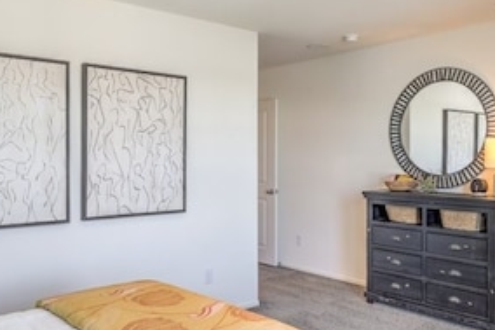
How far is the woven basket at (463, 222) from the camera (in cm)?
387.3
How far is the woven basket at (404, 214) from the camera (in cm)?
425.4
